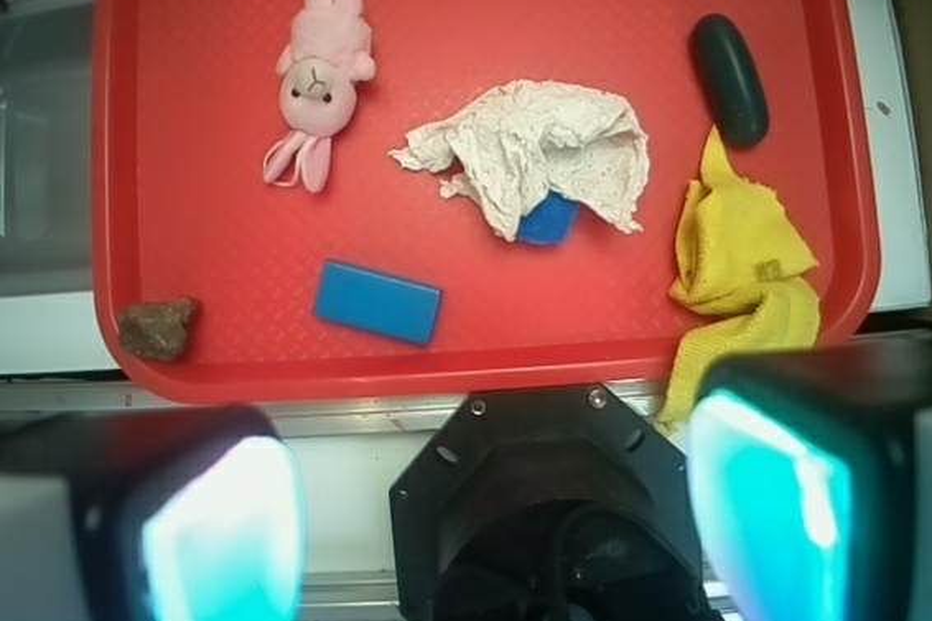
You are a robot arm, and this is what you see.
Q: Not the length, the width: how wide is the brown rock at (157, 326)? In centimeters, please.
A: roughly 3.5 cm
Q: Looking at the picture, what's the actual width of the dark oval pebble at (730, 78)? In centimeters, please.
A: About 2.8 cm across.
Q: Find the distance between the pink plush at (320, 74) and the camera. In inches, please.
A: Roughly 10.2 in.
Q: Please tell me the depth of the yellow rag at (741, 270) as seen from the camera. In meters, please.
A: Roughly 0.274 m.
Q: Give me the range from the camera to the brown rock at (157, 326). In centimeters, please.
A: The camera is 26.2 cm from the brown rock at (157, 326).
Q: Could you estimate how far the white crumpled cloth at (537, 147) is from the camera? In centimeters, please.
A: Estimated at 25.1 cm.
